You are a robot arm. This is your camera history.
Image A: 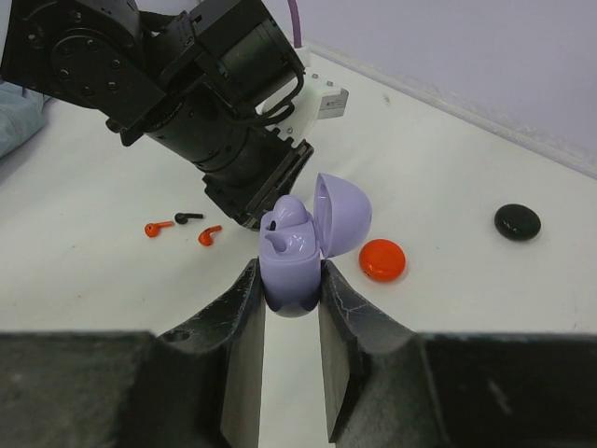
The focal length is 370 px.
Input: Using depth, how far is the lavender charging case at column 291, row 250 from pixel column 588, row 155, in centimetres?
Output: 53.9
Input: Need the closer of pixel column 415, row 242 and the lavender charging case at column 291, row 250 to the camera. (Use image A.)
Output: lavender charging case at column 291, row 250
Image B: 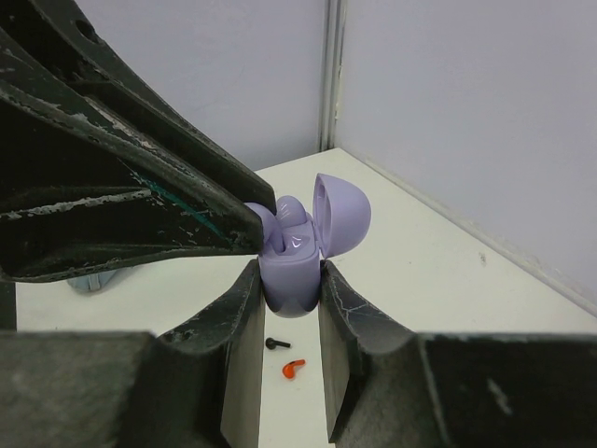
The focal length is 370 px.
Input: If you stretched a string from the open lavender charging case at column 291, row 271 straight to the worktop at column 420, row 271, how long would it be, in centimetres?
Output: 51.3
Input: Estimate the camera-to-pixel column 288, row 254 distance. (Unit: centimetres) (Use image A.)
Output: 11.8
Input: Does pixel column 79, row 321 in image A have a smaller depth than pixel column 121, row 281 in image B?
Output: yep
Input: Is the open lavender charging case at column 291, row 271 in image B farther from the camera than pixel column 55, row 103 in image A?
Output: nope
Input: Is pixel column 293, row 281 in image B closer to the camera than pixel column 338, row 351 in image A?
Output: nope
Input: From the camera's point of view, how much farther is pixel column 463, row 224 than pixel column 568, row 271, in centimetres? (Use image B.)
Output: 13.0
